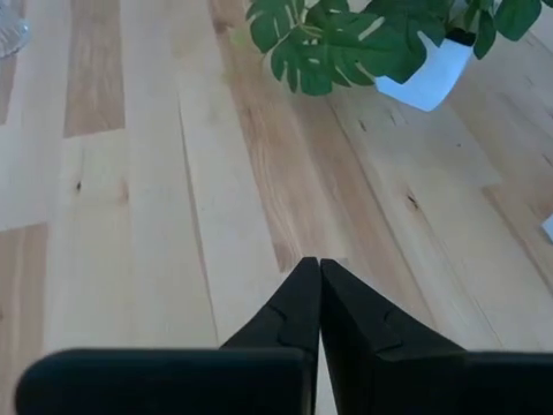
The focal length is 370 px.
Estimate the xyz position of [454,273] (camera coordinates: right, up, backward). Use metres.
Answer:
(0.110, -0.041, -0.228)

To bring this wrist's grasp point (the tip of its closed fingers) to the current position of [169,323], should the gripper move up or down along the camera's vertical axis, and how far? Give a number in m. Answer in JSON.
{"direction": "down", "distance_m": 0.046}

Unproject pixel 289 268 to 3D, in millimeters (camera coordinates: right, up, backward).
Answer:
(8, -37, -230)

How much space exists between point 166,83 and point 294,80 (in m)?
0.113

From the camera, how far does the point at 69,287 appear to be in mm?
222

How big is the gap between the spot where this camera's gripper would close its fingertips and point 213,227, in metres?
0.147

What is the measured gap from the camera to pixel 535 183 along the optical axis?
266 millimetres

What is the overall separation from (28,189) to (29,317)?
94mm

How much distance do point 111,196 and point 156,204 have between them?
33 mm

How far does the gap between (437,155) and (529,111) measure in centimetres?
10.3

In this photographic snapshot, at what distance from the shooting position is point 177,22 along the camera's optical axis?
372 mm

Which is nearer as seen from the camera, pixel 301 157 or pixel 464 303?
pixel 464 303

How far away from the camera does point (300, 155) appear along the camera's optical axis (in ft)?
0.919

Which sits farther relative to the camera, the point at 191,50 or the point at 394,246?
the point at 191,50

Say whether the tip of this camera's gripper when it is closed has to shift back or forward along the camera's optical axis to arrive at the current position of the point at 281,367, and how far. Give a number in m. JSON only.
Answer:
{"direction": "back", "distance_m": 0.074}

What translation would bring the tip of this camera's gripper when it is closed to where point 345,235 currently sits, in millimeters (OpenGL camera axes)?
(31, 1, -134)

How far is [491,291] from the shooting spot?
0.222 m

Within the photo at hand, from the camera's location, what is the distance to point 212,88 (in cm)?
32.0

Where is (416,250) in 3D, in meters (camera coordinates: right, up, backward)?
(0.090, -0.028, -0.237)

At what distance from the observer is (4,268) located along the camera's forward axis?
0.751 ft

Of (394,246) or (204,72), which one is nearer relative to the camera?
(394,246)

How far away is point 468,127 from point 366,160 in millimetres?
94

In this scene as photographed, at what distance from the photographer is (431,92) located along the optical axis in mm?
284

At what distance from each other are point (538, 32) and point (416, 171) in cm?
23.9

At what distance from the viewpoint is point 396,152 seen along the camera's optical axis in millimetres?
281

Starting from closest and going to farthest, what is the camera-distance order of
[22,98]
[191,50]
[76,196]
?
[76,196], [22,98], [191,50]

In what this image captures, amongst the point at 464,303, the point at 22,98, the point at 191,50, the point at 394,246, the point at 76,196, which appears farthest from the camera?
the point at 191,50
